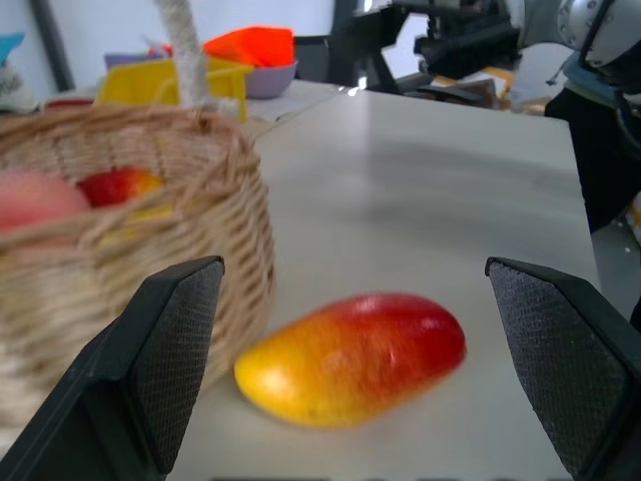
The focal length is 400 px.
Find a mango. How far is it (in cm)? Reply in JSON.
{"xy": [352, 356], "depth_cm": 17.2}
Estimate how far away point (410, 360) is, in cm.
17.7
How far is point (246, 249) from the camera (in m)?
0.198
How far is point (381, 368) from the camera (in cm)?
17.2
